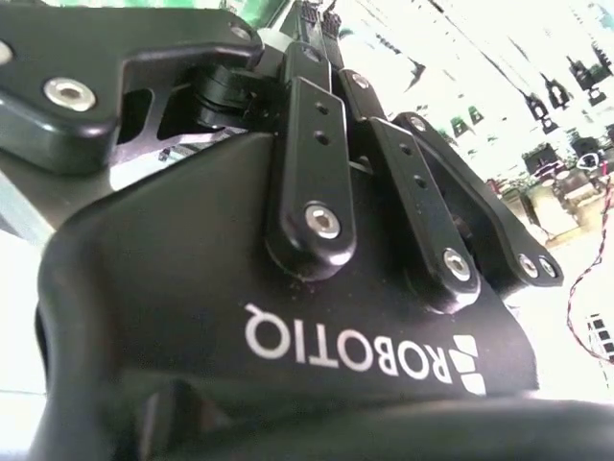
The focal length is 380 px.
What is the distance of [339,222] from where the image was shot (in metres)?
0.075

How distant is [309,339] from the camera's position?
0.065 meters

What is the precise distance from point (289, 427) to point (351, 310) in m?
0.026

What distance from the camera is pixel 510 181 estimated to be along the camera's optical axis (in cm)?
22.2

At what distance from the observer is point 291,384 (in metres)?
0.059

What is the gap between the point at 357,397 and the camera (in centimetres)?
6.3

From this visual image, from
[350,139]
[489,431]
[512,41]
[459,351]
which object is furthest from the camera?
[512,41]

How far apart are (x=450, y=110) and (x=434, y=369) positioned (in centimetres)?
14.3

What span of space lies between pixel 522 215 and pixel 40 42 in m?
0.243

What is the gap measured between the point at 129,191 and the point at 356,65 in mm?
122

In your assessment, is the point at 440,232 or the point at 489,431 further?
the point at 440,232

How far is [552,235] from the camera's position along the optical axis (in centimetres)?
22.5

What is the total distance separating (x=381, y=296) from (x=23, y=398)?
13.2cm

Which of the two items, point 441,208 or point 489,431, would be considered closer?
point 489,431

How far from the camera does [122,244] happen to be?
61mm

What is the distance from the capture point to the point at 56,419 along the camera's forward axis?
5.0 cm

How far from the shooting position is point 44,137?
0.069 meters

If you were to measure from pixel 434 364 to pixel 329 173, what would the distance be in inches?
1.75

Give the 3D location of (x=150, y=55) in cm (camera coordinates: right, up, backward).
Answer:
(-3.7, 4.2, -9.0)

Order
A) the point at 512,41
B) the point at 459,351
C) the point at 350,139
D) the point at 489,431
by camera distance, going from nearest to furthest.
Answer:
1. the point at 489,431
2. the point at 459,351
3. the point at 350,139
4. the point at 512,41

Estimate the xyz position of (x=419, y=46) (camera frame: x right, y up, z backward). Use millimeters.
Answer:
(47, 75, -154)

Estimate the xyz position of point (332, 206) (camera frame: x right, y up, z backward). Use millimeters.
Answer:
(6, 4, -77)

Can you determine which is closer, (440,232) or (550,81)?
(440,232)
